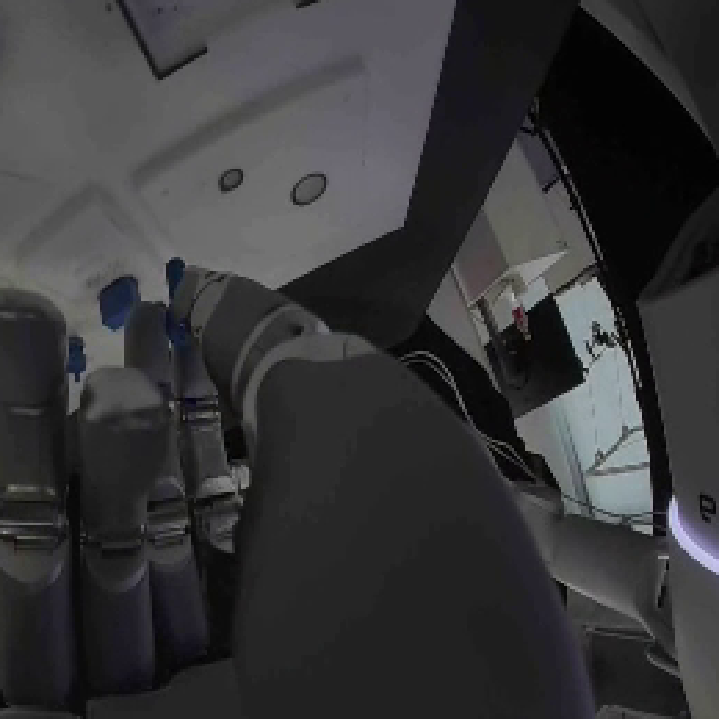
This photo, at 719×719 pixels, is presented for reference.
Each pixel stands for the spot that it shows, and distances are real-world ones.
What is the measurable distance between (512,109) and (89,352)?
31.6 centimetres

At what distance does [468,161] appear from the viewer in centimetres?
26.2

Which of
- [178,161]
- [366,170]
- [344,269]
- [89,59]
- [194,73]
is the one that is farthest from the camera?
[344,269]

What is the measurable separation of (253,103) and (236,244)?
8.7 cm

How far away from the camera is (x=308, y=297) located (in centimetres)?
33.7

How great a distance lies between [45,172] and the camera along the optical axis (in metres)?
0.107

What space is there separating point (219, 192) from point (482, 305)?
1597 mm

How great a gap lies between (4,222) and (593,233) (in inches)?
60.03

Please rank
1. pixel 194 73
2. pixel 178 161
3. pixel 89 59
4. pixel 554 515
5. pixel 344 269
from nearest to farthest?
pixel 89 59
pixel 194 73
pixel 178 161
pixel 344 269
pixel 554 515

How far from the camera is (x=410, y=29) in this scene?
14.0 centimetres

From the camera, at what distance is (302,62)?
135mm

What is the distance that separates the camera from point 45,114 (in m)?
0.091

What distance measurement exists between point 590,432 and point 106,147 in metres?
3.976

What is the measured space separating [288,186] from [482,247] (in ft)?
4.861

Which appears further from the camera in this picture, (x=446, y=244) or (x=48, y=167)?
(x=446, y=244)

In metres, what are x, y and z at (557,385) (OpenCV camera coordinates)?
(0.893, 0.068, 1.597)

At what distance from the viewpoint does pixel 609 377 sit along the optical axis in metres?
3.037

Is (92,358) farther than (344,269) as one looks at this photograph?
No

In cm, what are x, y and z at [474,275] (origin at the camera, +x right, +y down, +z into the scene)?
(49.0, -29.0, 158.0)

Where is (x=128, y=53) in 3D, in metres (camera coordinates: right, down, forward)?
(-0.071, -0.087, 0.097)

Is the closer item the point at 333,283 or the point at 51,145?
the point at 51,145

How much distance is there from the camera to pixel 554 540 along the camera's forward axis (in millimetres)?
494

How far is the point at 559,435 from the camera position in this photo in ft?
11.298
